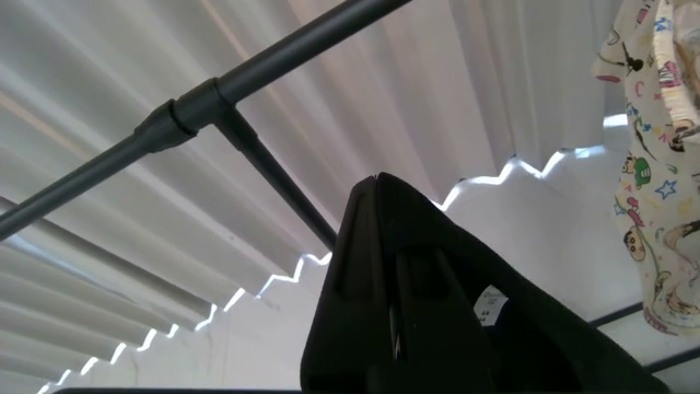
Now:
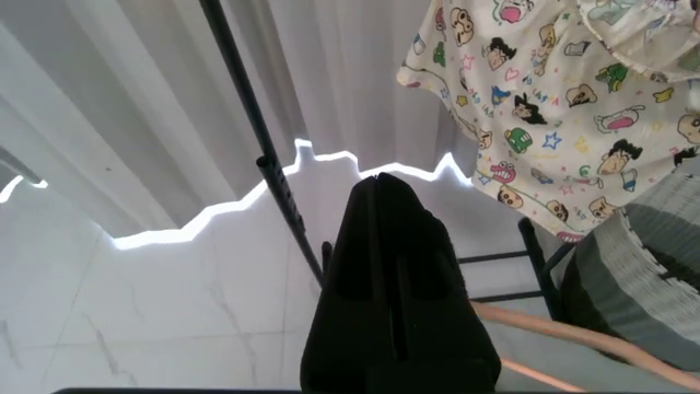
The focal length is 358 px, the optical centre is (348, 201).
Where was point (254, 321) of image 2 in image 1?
out of view
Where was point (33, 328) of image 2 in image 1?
out of view
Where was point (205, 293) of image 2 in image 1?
out of view
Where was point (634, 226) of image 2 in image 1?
out of view
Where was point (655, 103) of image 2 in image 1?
out of view
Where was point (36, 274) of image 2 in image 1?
out of view
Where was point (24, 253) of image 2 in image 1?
out of view
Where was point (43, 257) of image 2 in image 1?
out of view
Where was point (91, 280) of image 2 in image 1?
out of view
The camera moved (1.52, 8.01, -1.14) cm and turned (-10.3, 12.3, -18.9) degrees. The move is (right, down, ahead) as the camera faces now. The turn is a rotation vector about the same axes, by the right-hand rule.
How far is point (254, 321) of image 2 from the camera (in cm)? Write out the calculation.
Match in image 1: out of view, so can't triangulate
Depth by eye ≈ 124.6 cm
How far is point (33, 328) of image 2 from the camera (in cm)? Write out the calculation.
Match in image 1: out of view, so can't triangulate
Depth by eye ≈ 127.3 cm
